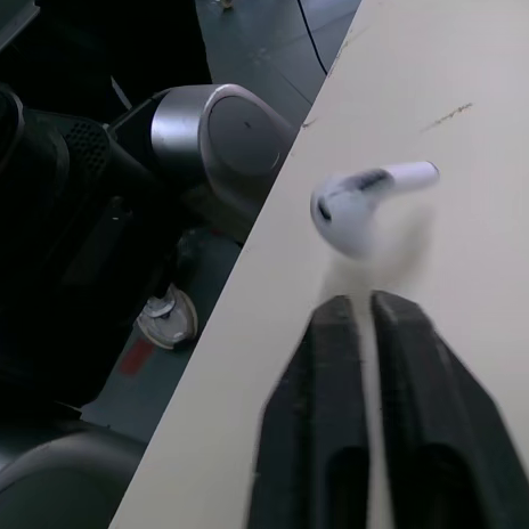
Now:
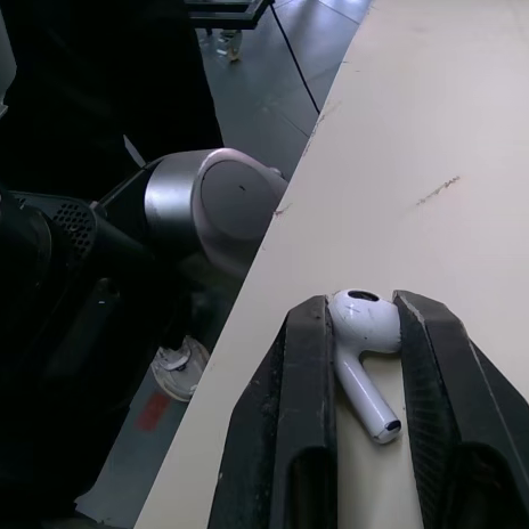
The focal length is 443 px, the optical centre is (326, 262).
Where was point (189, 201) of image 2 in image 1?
[197, 132]
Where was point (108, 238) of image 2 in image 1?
[121, 160]
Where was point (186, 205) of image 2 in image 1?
[193, 137]
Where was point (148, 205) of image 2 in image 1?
[155, 134]
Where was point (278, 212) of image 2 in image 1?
[307, 122]
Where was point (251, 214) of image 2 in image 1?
[255, 151]
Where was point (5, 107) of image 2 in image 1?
[36, 9]
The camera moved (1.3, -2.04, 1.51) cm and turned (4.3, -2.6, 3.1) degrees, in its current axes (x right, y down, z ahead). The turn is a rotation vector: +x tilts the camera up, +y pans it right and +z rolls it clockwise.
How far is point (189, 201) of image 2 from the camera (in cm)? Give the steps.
Same point in image 1: (197, 132)
Lens distortion: small
Without the rotation = (197, 132) rotated by (-4.3, 2.6, -3.1) degrees = (215, 175)
Parallax in x = 215 - 189 = 26 px
Pixels from centre = 215 - 326 = -111 px
Depth = (focal length · move right - pixels from centre · move ahead) / parallax = (443 · 1.3 - (-111) · 1.51) / 26 = (575.9 - (-167.61)) / 26 = 743.51 / 26 = 28.6 cm
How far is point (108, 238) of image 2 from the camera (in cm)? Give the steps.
Same point in image 1: (121, 160)
Lens distortion: small
Without the rotation = (121, 160) rotated by (-4.3, 2.6, -3.1) degrees = (143, 206)
Parallax in x = 143 - 108 = 35 px
Pixels from centre = 143 - 326 = -183 px
Depth = (focal length · move right - pixels from centre · move ahead) / parallax = (443 · 1.3 - (-183) · 1.51) / 35 = (575.9 - (-276.33)) / 35 = 852.23 / 35 = 24.3 cm
